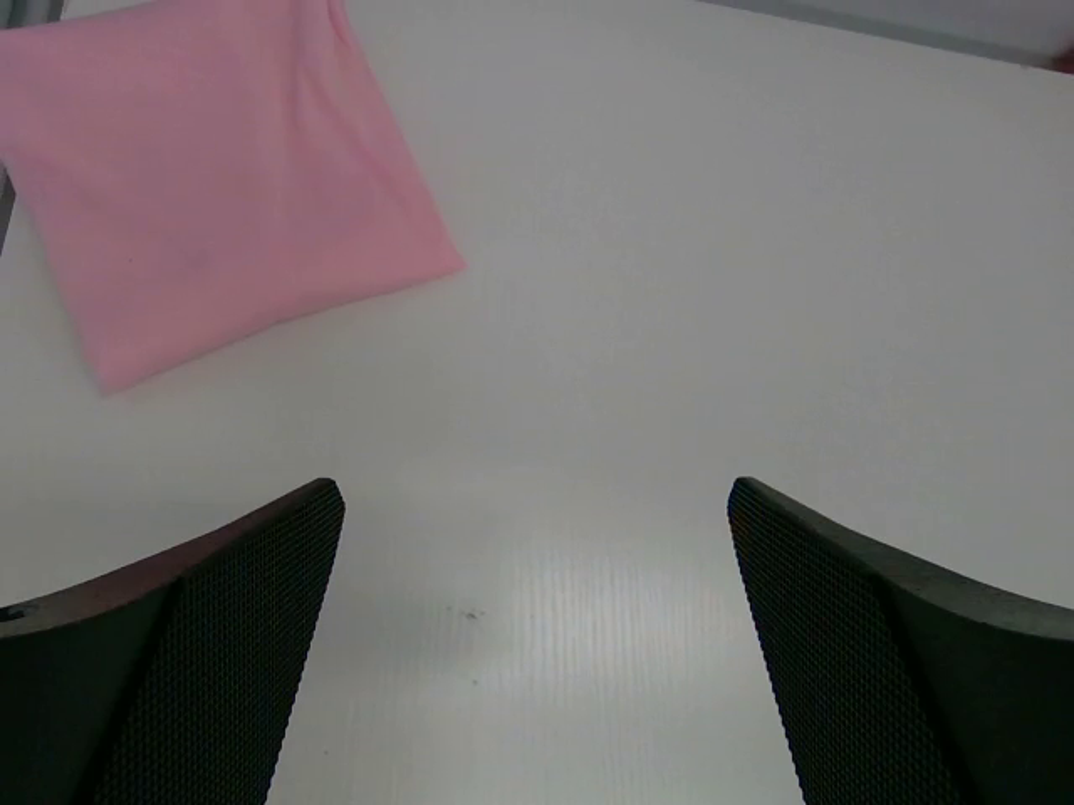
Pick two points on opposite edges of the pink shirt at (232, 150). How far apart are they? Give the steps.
True size: about 19.9 cm
Opposite edges: (34, 220), (382, 98)
Size in pixels = sqrt((382 - 34)^2 + (220 - 98)^2) = 369 px
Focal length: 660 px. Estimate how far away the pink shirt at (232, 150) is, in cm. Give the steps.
Depth = focal length * true size / size in pixels = 660 * 19.9 / 369 = 35.6 cm
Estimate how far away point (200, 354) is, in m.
0.346
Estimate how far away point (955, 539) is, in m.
0.413
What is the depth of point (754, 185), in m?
0.450
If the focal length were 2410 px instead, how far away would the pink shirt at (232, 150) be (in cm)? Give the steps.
Depth = focal length * true size / size in pixels = 2410 * 19.9 / 369 = 130.0 cm
